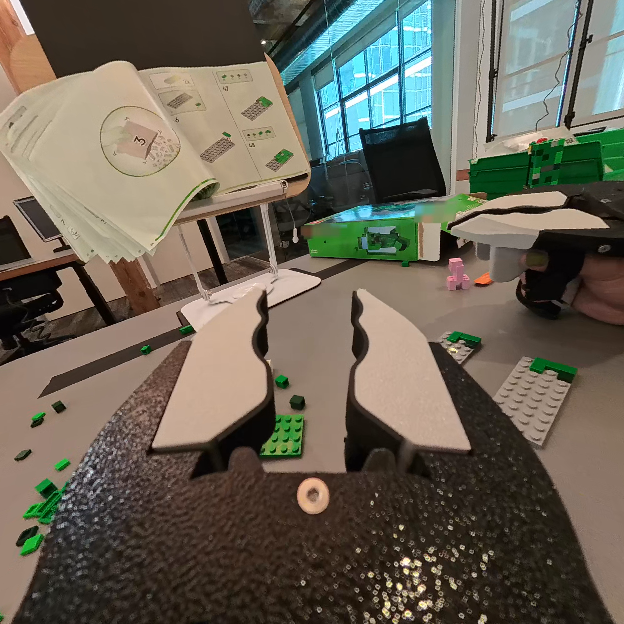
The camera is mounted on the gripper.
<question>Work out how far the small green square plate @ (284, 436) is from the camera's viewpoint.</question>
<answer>193 mm</answer>
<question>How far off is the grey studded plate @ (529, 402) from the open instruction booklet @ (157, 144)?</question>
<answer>428 mm</answer>
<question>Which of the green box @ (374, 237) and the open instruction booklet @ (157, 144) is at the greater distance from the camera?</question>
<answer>the green box</answer>
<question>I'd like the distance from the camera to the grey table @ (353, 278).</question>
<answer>464 mm</answer>
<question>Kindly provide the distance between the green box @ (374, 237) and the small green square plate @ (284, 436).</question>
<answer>407 mm</answer>
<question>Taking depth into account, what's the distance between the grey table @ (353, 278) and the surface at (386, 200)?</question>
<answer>853 mm</answer>
